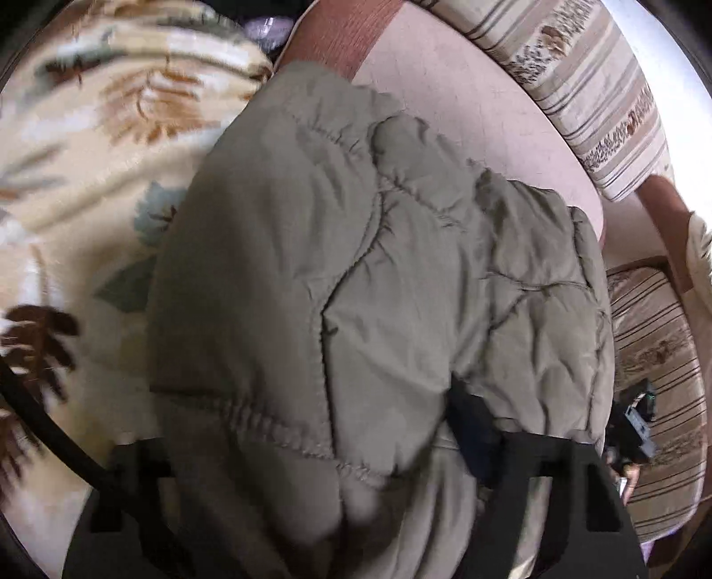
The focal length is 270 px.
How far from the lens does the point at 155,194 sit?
0.13m

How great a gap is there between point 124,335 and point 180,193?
0.324ft

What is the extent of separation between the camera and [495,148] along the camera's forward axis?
1.033 feet

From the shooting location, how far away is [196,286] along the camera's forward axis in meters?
0.07

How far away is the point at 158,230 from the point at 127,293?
0.04m

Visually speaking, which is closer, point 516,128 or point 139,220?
point 139,220

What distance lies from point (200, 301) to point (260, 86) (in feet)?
0.91

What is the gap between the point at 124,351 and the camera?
98 mm

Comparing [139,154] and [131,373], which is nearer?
[131,373]

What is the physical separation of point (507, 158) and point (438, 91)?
147 millimetres

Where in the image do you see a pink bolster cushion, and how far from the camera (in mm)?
(467, 103), 270 mm

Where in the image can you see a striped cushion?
[592,85]

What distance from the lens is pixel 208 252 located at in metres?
0.08

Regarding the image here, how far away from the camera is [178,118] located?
0.517 ft

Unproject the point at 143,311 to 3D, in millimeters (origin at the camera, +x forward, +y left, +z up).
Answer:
(111, 110, -7)

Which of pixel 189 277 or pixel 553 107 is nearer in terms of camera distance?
pixel 189 277

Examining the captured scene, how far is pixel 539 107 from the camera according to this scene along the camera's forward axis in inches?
11.66

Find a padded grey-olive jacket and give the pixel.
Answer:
(401, 276)

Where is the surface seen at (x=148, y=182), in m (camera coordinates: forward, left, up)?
(0.132, 0.136, 0.076)

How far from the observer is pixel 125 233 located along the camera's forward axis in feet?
0.38
